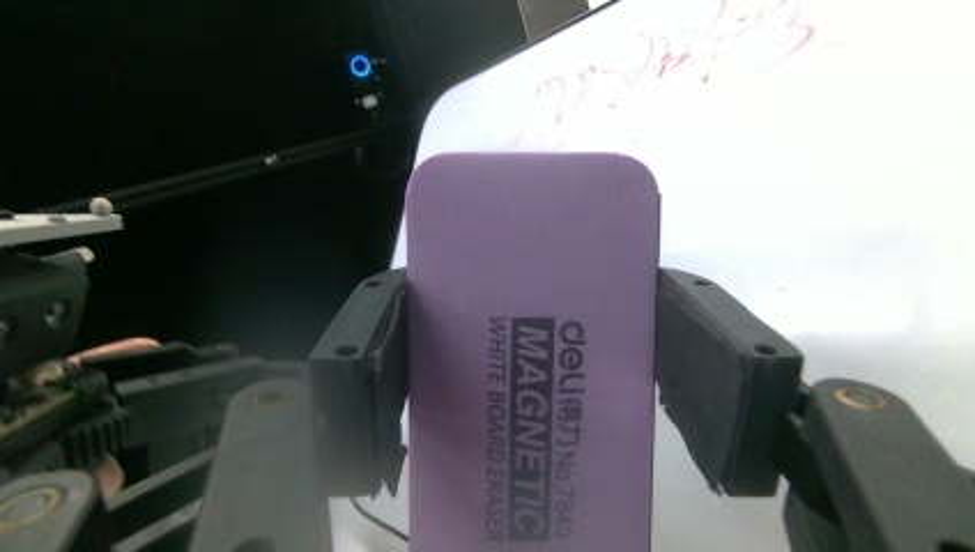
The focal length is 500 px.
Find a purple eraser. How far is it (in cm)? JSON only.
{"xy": [532, 224], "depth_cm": 8.6}
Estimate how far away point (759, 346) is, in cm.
6.9
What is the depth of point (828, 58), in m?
0.177
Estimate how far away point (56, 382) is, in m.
0.154
